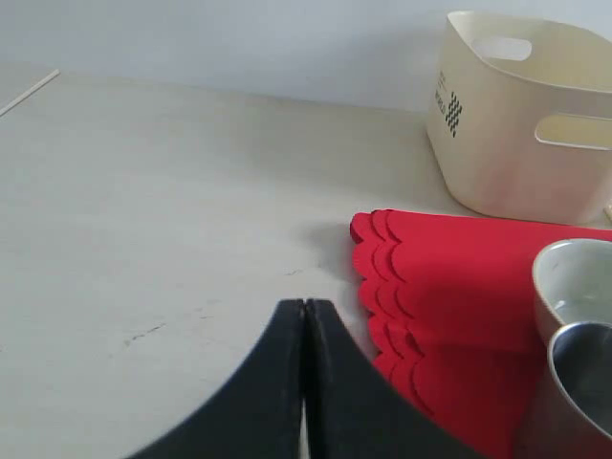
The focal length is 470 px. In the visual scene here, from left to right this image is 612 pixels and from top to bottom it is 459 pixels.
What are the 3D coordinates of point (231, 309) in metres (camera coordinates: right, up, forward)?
(-0.053, -0.074, 0.344)

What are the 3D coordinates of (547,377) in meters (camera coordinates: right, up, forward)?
(0.119, -0.083, 0.233)

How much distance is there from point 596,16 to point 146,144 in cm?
56.7

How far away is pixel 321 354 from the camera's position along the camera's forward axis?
0.09 meters

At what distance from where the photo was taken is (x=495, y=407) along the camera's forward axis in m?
0.29

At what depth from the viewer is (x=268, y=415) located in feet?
0.22

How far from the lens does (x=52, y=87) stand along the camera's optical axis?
2.048 feet

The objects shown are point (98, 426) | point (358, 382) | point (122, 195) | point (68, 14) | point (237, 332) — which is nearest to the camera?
point (358, 382)

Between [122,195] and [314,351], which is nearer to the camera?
[314,351]

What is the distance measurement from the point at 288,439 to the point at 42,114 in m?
0.60

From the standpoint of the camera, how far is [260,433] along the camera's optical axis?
0.208ft

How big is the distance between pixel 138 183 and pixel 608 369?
404 mm

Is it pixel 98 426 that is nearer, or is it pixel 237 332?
pixel 98 426

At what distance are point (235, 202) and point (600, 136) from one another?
0.37 metres

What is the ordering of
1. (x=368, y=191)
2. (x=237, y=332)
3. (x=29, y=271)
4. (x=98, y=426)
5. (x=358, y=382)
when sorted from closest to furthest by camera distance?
(x=358, y=382)
(x=98, y=426)
(x=237, y=332)
(x=29, y=271)
(x=368, y=191)

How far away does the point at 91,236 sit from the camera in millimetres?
395

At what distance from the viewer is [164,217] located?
0.42m

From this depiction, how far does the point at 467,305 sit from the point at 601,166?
19.2cm

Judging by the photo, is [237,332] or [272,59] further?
[272,59]

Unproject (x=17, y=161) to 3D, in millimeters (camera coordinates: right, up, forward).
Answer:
(-287, 47, 477)

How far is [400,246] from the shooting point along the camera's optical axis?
0.39 metres

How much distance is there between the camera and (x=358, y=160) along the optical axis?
1.779 feet

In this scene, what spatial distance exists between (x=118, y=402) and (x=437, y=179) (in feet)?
1.25
